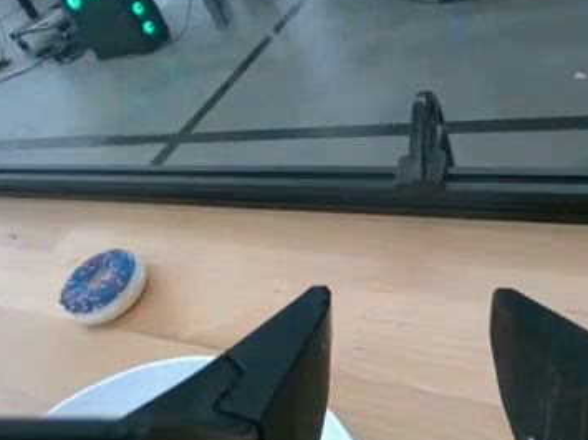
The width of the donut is 4.5 centimeters.
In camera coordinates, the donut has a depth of 30.7 centimeters.
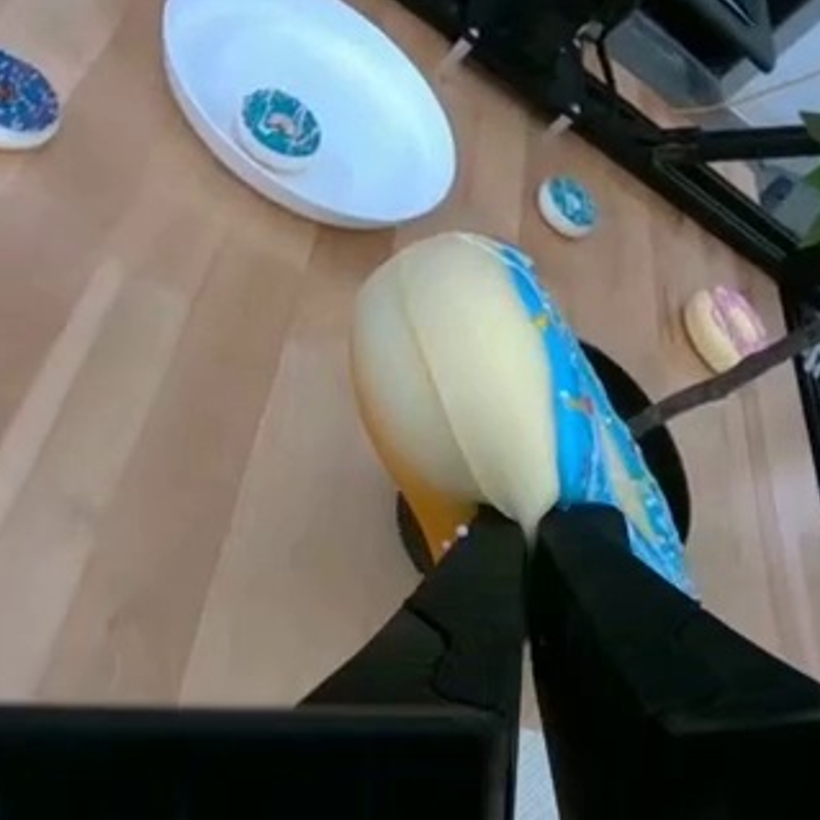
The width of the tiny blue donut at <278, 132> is 4.6 centimeters.
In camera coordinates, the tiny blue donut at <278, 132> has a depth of 46.6 centimeters.
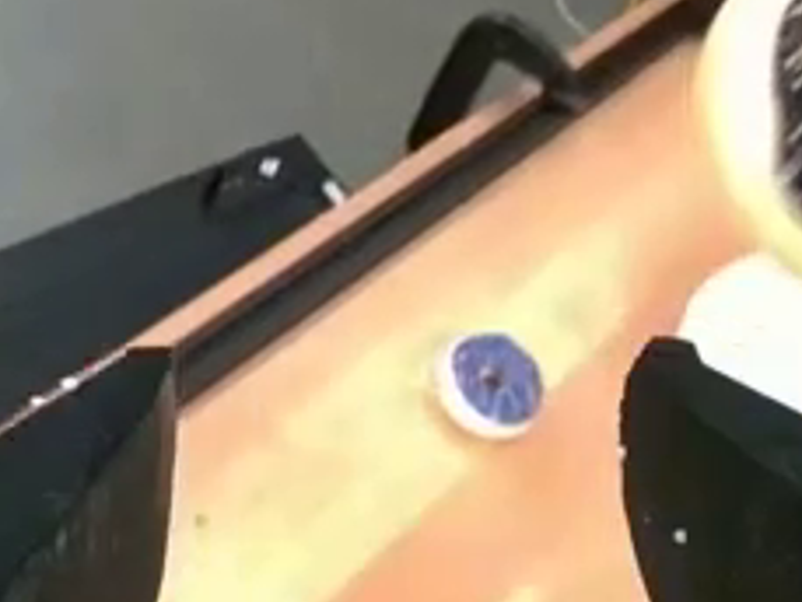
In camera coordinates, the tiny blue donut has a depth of 51.7 centimeters.
